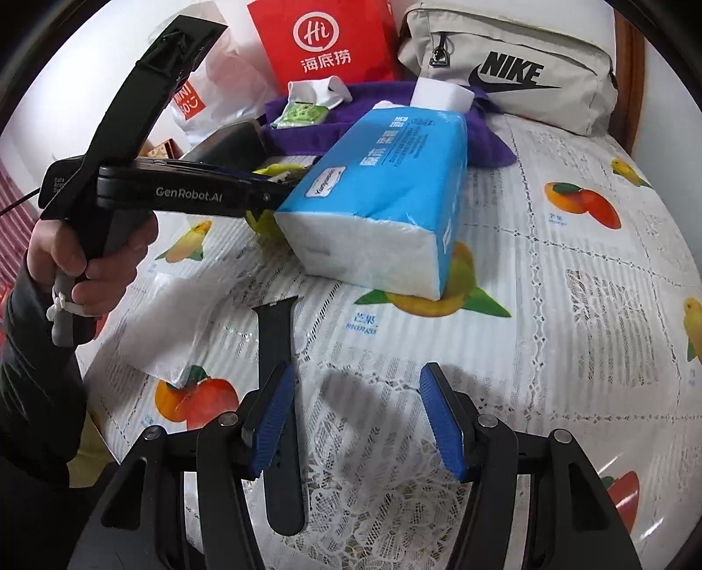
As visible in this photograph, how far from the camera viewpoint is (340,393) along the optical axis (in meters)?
0.131

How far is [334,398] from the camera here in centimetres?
13.0

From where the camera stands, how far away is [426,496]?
0.093m

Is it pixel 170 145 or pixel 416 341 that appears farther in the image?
pixel 170 145

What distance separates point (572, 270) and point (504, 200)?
0.080 m

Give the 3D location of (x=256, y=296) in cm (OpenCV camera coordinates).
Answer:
(-6.9, -0.1, 17.9)

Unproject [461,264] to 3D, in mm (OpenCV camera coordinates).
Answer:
(65, -21, 159)

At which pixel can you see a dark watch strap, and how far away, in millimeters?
(277, 342), 154 millimeters

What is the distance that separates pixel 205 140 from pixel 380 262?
310mm

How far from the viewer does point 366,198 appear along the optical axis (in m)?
0.123

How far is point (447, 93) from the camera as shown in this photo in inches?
8.30

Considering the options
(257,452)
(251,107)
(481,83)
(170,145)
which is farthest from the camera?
(170,145)

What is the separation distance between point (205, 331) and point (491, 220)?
222mm

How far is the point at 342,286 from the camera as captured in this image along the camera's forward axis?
168mm

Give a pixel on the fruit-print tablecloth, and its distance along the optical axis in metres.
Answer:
[571,285], 0.133 metres

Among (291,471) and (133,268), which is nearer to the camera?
(291,471)

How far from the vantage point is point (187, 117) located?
39.8cm

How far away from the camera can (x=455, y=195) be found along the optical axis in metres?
0.147

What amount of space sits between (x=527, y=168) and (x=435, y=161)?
0.505 feet
